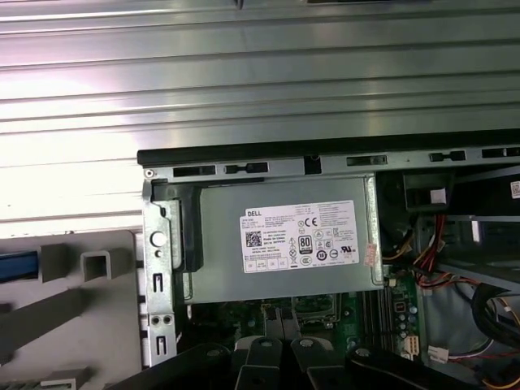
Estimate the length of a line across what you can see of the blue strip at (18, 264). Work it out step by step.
Real size ≈ 2.4 cm
Edges: (17, 253), (20, 278)
Size in the image = √((20 − 17)² + (278 − 253)²) = 25 px
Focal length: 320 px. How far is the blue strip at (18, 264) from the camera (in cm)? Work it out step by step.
Distance from the camera = focal length × real size ÷ size in the image = 320 × 2.4 ÷ 25 = 30.7 cm
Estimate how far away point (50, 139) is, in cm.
37.3
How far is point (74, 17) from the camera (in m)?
0.381
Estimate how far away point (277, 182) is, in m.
0.215
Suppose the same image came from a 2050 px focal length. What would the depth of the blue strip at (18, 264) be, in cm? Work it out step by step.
Distance from the camera = focal length × real size ÷ size in the image = 2050 × 2.4 ÷ 25 = 196.8 cm
